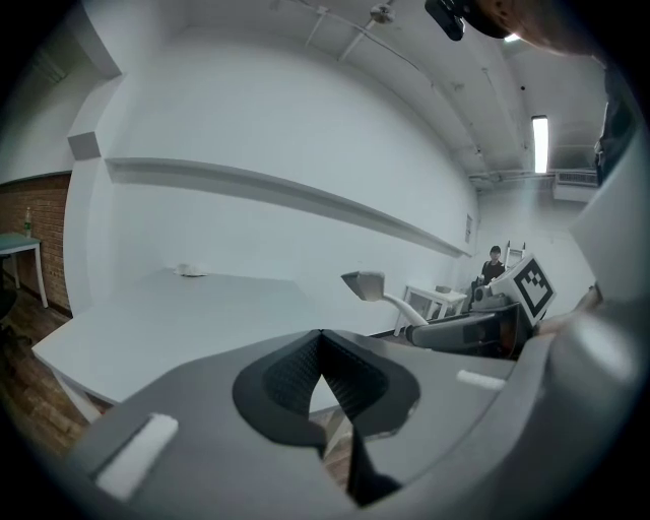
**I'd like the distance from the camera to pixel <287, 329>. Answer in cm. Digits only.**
55.0

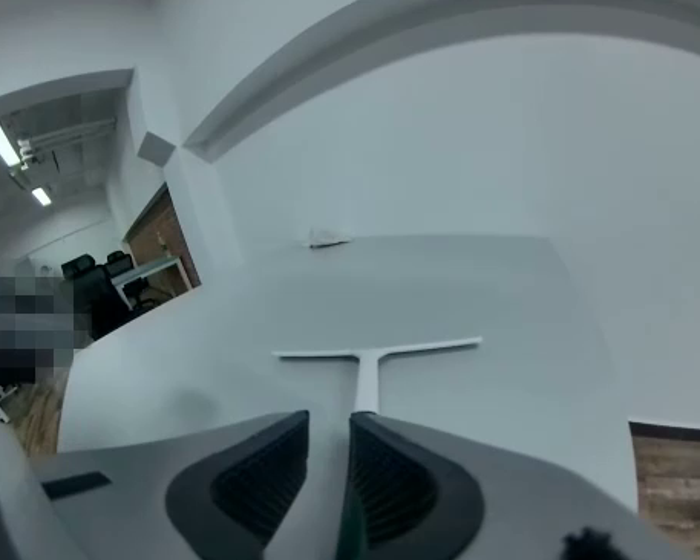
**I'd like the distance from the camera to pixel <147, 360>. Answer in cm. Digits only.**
32.3

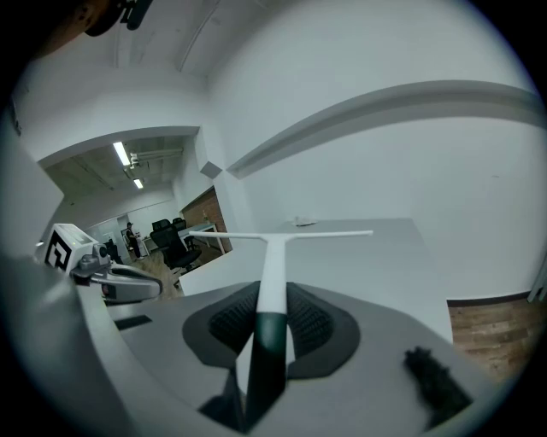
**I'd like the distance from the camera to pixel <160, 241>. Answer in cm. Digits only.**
164.2

